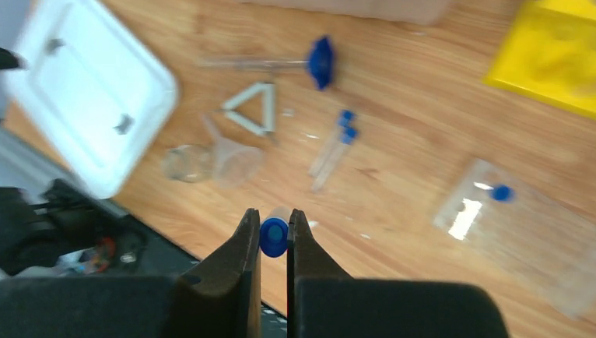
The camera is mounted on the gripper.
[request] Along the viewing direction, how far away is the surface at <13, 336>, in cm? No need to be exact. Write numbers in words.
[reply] Three centimetres.
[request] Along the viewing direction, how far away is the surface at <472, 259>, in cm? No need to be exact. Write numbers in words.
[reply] Thirty-three centimetres.
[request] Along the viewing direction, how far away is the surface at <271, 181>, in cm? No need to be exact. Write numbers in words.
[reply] Forty centimetres.
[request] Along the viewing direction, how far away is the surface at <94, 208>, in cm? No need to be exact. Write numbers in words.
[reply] Forty-nine centimetres.
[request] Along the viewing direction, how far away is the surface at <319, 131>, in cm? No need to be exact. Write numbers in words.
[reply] Thirty-eight centimetres.
